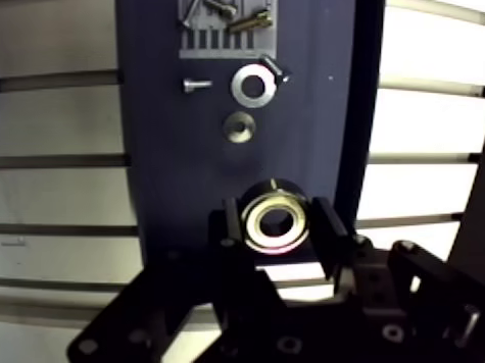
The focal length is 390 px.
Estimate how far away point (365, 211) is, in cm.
25.0
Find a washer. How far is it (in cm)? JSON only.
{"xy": [237, 85], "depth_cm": 20.0}
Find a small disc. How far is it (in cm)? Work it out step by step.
Location: (237, 127)
Edge pixels: (239, 111), (239, 143)
Apparent span = 143 - 111 = 32 px
Actual span ≈ 1.7 cm
Depth = focal length * actual span / apparent span = 390 * 1.7 / 32 = 20.7 cm
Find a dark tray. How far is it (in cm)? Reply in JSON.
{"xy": [155, 133], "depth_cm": 21.4}
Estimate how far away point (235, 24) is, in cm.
18.4
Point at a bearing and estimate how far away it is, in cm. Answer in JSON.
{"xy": [253, 224], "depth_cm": 17.5}
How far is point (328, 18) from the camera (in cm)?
18.8
